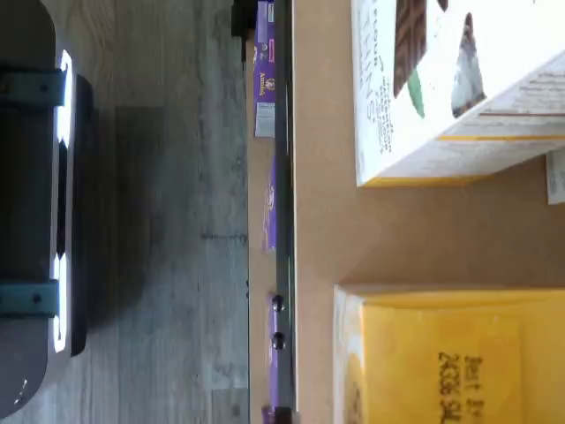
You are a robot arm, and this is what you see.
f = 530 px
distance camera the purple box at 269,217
29.4 in.
